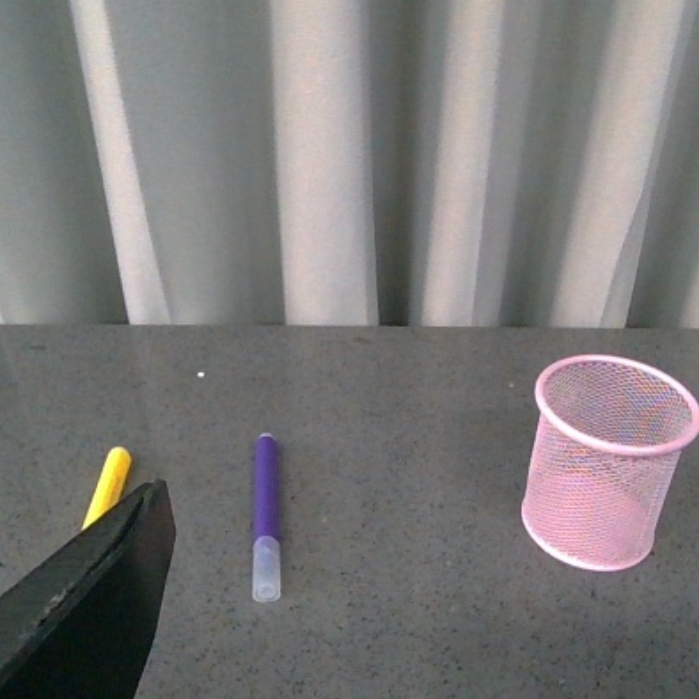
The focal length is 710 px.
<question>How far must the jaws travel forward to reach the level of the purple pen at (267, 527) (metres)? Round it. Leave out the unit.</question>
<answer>0.24</answer>
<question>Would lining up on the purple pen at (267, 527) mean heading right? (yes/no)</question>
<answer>no</answer>
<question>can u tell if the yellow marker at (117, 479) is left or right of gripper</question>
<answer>left</answer>
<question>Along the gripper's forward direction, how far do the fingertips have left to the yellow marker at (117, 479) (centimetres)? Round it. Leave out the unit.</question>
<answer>28</answer>
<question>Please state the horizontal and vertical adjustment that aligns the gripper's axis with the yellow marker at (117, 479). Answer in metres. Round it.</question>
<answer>0.18 to the left, 0.23 down</answer>
